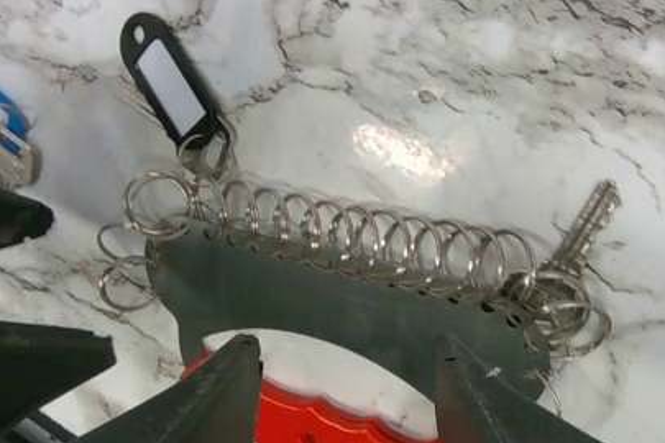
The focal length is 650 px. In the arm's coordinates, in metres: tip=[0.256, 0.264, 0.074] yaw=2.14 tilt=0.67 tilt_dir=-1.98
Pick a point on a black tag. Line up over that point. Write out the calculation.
Black tag: at (181, 100)
Going straight down, the gripper lands at: (425, 272)
Offset right in the image ≈ -0.086 m
Offset up in the image ≈ 0.050 m
Image right, in the arm's axes = (cos(yaw), sin(yaw)) = (cos(2.14), sin(2.14)) = (-0.539, 0.842)
Image up, in the arm's axes = (-sin(yaw), cos(yaw)) = (-0.842, -0.539)
Move = offset right × image right + offset up × image up = -0.086 × (-0.539, 0.842) + 0.050 × (-0.842, -0.539) = (0.004, -0.099) m
Goal = tip + move = (0.256, 0.264) + (0.004, -0.099) = (0.260, 0.165) m
Length of the move = √(0.004² + (-0.099)²) = 0.099 m
Lined up before the move (within 0.02 m)? 0.099 ≥ 0.02, so no
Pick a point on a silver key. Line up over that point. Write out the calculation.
Silver key: at (13, 169)
Going straight down, the gripper lands at: (425, 272)
Offset right in the image ≈ -0.174 m
Offset up in the image ≈ 0.022 m
Image right, in the arm's axes = (cos(yaw), sin(yaw)) = (cos(2.14), sin(2.14)) = (-0.539, 0.842)
Image up, in the arm's axes = (-sin(yaw), cos(yaw)) = (-0.842, -0.539)
Move = offset right × image right + offset up × image up = -0.174 × (-0.539, 0.842) + 0.022 × (-0.842, -0.539) = (0.075, -0.158) m
Goal = tip + move = (0.256, 0.264) + (0.075, -0.158) = (0.331, 0.106) m
Length of the move = √(0.075² + (-0.158)²) = 0.175 m
Lined up before the move (within 0.02 m)? 0.175 ≥ 0.02, so no
